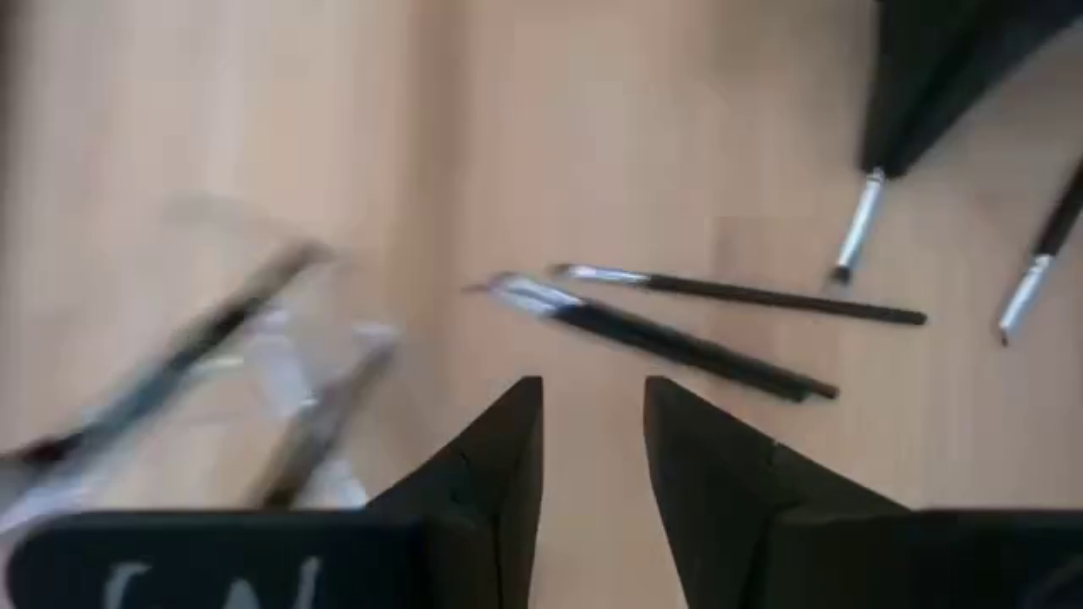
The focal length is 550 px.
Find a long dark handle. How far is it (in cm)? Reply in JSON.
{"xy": [596, 318], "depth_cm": 23.1}
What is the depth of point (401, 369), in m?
0.247
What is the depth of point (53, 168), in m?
0.297
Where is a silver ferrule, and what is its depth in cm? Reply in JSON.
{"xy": [874, 183], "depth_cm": 21.5}
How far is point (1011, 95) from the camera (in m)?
0.209
